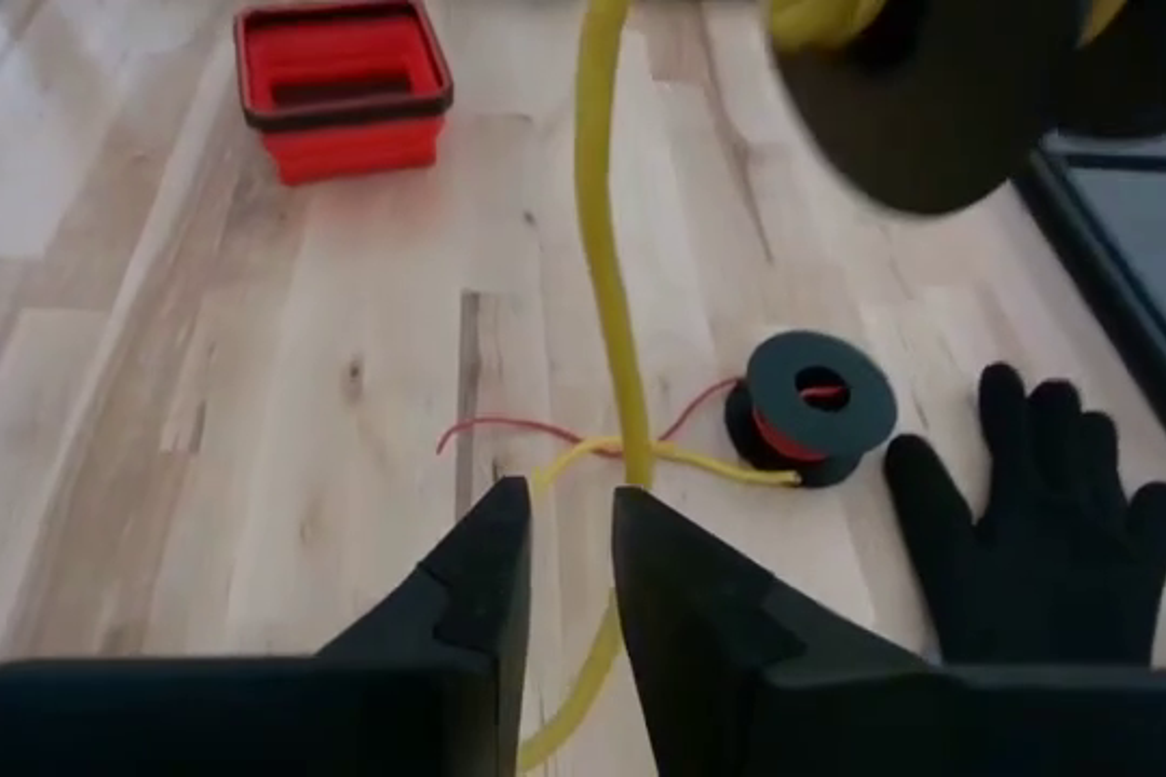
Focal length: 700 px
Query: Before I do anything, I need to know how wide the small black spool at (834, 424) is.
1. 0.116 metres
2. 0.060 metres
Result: 2.
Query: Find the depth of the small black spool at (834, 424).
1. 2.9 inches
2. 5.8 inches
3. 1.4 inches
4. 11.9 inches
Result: 4.
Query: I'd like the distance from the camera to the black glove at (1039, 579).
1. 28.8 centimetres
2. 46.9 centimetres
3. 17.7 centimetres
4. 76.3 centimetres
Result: 1.
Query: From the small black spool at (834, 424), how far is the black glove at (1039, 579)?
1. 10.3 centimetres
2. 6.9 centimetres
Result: 1.
